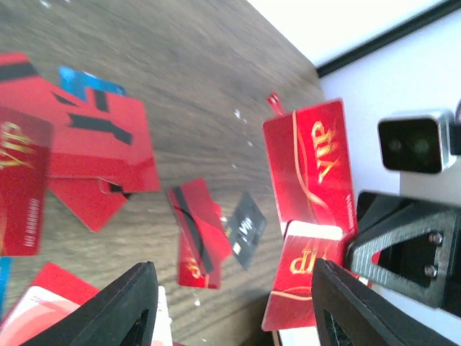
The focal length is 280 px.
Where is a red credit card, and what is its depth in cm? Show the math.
Position in the image: (26, 136)
Edge pixels: (26, 115), (26, 255)
Size in pixels = 255 - 115 = 140 px
Real size ≈ 8.5 cm
Depth = focal length · real size / size in pixels = 280 · 8.5 / 140 = 17.0 cm
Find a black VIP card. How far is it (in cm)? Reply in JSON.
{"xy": [245, 226], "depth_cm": 33.3}
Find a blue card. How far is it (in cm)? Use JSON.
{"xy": [74, 81], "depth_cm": 21.2}
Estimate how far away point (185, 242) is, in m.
0.253
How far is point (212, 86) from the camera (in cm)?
36.5
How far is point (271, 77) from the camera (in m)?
0.544
